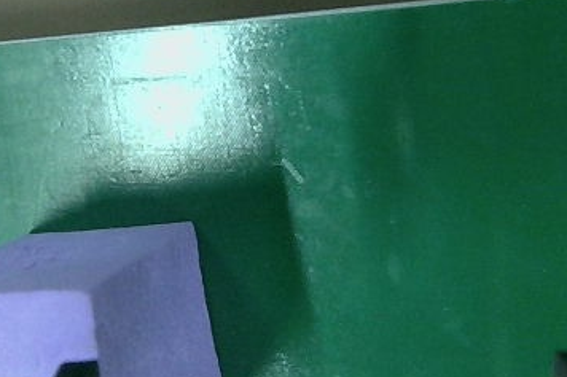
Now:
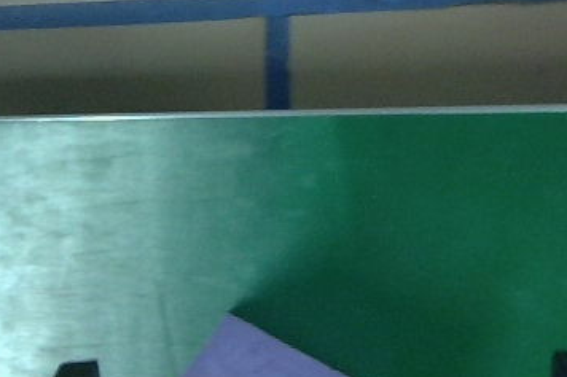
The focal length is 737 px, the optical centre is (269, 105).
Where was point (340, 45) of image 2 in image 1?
out of view
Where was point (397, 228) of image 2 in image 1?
out of view
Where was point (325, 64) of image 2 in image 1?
out of view
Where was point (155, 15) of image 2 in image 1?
out of view
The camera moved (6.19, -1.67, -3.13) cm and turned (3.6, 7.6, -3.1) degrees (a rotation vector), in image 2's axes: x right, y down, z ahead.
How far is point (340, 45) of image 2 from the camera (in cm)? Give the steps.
Match in image 1: out of view, so can't triangulate
Estimated depth ~ 28.6 cm
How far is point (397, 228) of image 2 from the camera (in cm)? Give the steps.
Match in image 1: out of view, so can't triangulate
Estimated depth ~ 21.9 cm
